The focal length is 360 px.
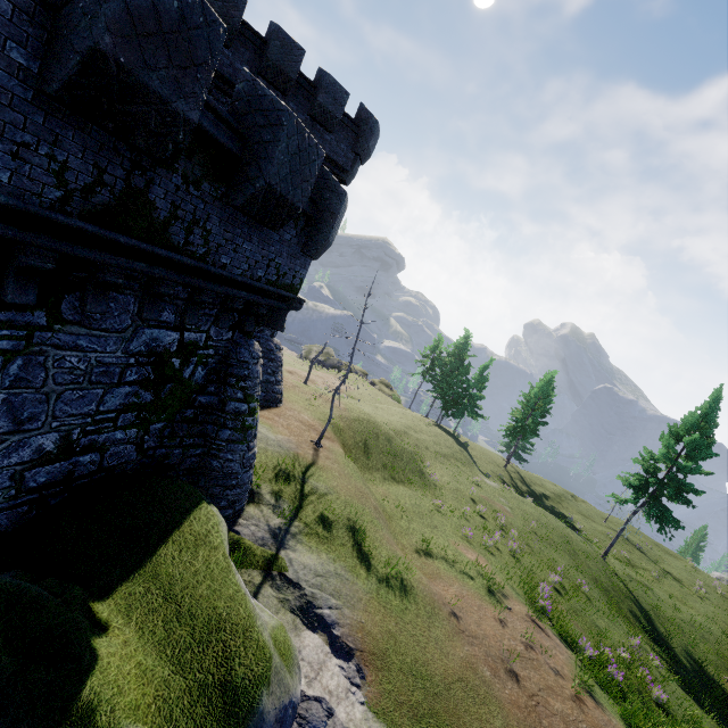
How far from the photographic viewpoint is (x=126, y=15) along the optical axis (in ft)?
12.4

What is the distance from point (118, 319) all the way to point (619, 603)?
31.9 metres

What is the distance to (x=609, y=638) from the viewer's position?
17.9 meters

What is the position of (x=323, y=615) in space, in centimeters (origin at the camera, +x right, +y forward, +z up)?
(-103, 926, -641)

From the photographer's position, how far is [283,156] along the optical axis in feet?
21.5

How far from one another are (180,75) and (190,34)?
459mm

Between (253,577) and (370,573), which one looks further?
(370,573)

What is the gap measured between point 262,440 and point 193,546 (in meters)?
7.53

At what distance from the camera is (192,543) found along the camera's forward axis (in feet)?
25.1

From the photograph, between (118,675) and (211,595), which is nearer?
(118,675)

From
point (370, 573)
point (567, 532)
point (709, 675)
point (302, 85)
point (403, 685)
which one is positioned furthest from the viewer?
point (567, 532)

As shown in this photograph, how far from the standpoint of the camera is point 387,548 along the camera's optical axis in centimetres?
1295

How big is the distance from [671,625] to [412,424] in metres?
22.8

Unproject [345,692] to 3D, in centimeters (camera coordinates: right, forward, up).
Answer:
(-41, 800, -721)

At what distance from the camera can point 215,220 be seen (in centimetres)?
679

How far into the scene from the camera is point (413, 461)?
965 inches

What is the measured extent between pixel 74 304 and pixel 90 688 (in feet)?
17.5

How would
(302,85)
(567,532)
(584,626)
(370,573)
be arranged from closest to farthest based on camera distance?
(370,573) < (302,85) < (584,626) < (567,532)

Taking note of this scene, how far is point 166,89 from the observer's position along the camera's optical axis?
4.40 m

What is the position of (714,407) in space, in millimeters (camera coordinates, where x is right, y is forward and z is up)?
(25020, 25953, -3122)

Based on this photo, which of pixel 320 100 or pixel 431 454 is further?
pixel 431 454

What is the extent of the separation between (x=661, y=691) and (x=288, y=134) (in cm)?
2420

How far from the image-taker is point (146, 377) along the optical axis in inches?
300
